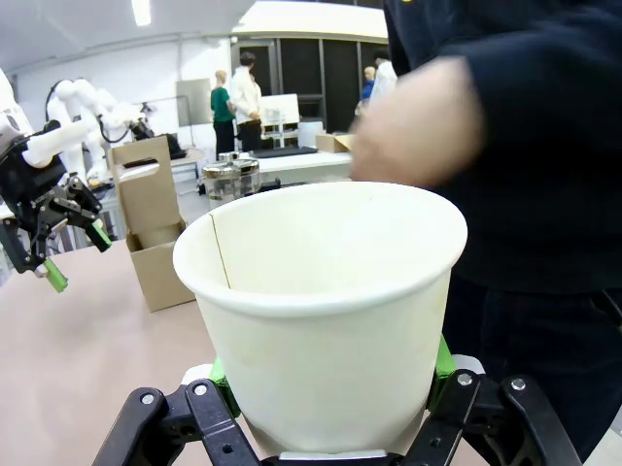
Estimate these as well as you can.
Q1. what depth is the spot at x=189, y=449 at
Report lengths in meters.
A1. 0.25 metres

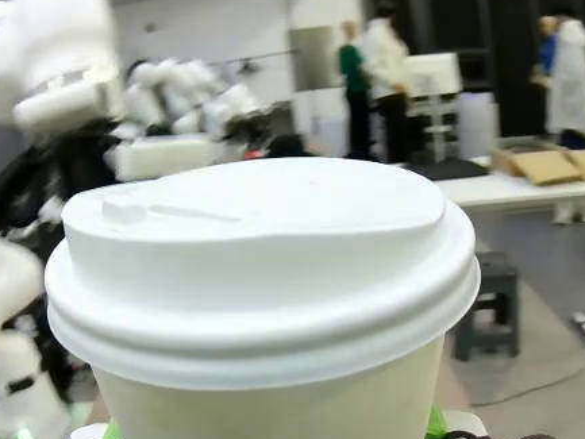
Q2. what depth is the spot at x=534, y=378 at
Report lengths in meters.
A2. 2.09 metres

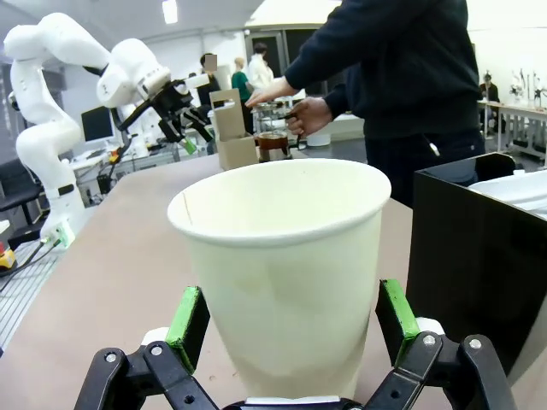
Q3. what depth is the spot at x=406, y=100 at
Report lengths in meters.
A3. 0.52 metres

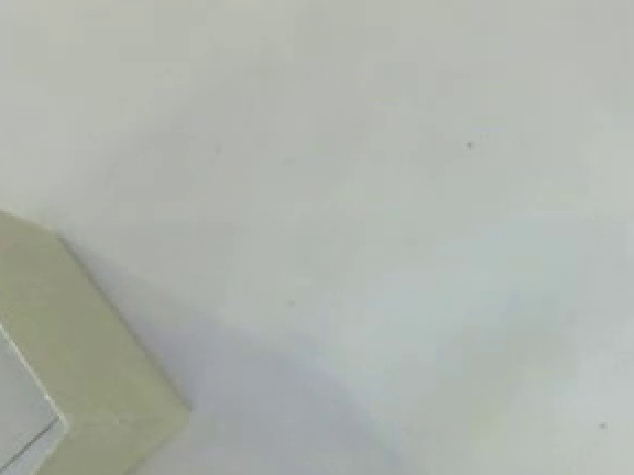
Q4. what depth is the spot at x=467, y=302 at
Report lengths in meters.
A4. 0.24 metres

